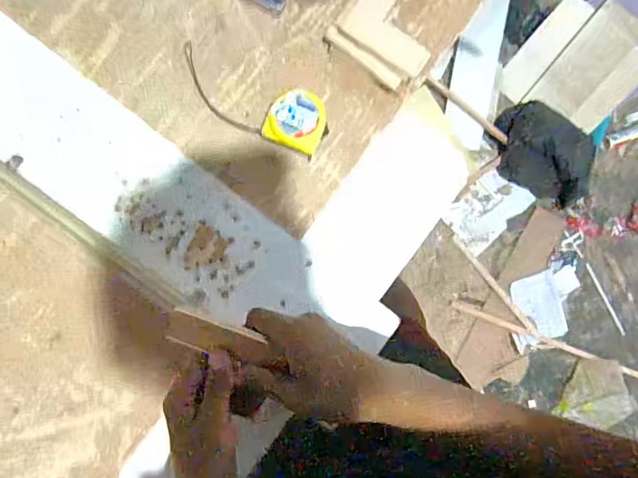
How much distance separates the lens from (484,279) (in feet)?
4.581

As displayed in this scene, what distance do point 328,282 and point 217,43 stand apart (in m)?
0.309

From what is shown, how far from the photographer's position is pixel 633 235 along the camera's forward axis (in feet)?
4.917

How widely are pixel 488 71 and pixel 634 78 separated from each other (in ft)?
1.435

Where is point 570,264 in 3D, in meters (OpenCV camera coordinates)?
(0.784, 0.080, 1.481)

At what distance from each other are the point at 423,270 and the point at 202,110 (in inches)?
38.63

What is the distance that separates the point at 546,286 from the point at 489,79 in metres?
0.655

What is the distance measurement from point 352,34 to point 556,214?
1174 mm

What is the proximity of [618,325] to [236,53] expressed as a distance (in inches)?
58.19

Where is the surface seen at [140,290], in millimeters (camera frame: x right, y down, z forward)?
(-190, 55, 495)

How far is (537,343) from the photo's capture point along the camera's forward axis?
144.8 cm

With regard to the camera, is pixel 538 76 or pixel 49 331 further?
pixel 538 76

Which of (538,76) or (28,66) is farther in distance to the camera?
(538,76)

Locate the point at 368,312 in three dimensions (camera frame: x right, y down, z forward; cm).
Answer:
(5.6, 8.5, 54.0)

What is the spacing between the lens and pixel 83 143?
51.1cm

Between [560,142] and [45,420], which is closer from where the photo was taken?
[45,420]

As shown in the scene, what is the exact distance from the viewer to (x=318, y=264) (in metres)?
0.543

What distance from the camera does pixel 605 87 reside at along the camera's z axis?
143.6cm

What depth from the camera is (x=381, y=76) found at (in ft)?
1.795

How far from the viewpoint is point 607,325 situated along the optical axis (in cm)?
148.6

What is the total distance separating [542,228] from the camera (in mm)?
1463
